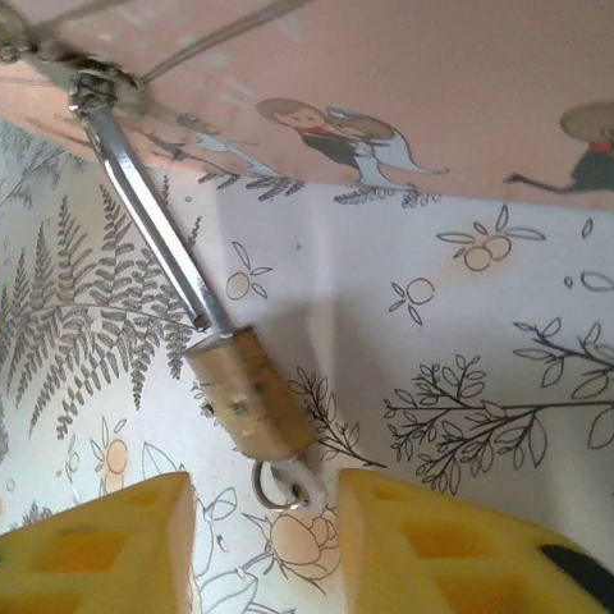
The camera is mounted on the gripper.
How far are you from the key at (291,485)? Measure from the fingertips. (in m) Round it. 0.02 metres
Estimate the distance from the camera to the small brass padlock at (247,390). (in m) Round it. 0.10 metres
